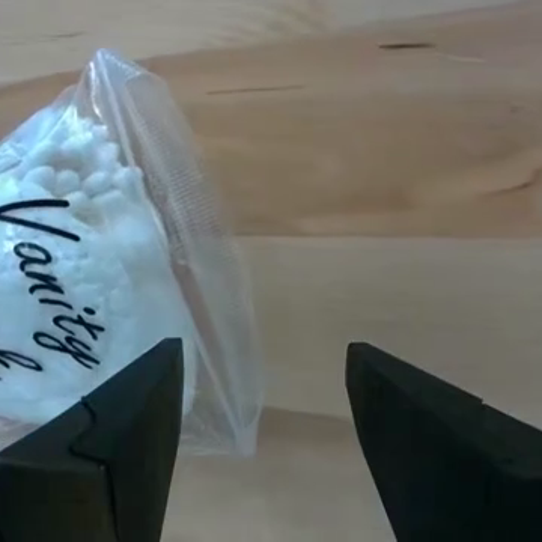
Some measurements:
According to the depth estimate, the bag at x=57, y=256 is 12.6 centimetres from the camera.
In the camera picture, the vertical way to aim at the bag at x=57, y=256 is up.
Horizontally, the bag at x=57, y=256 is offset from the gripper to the left.
